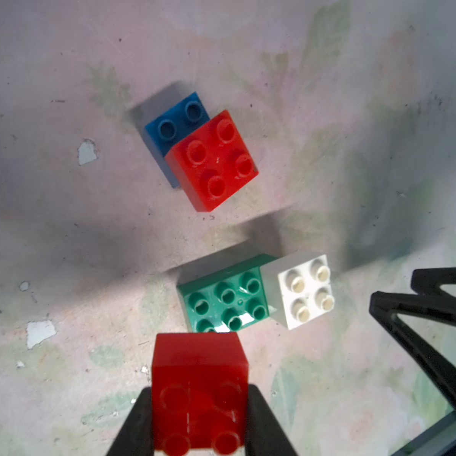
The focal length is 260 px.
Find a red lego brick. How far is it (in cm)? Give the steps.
Pixel: (198, 361)
Edge pixels: (152, 394), (247, 394)
Apparent size = 247 - 152 = 95 px
True size: about 3.0 cm
Depth = focal length * true size / apparent size = 260 * 3.0 / 95 = 8.2 cm
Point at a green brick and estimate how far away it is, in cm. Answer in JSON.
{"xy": [224, 298], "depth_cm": 14.4}
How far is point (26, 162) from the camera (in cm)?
12.6
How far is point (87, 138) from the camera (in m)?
0.132
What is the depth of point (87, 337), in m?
0.145
